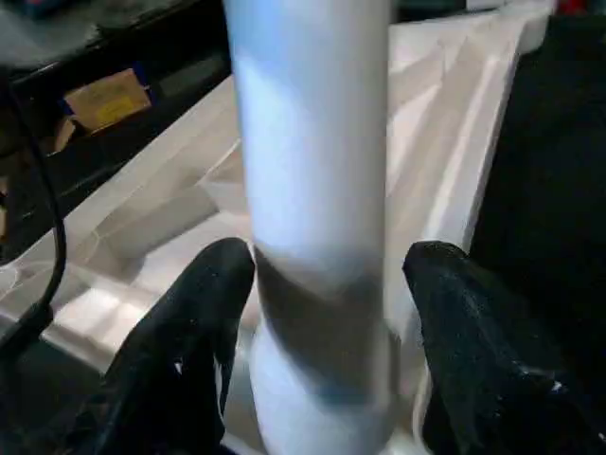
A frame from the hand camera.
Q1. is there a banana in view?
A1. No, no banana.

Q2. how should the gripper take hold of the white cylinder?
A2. Close the two fingers evenly on opposite sides of it, using light force until it stops slipping.

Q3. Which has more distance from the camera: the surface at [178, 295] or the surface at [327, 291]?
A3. the surface at [327, 291]

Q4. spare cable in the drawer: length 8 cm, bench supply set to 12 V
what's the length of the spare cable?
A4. The spare cable is 8 cm long.

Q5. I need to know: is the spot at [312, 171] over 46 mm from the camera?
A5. yes

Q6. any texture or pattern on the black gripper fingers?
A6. They look dark and a bit shiny, with small bright glints on the surface.

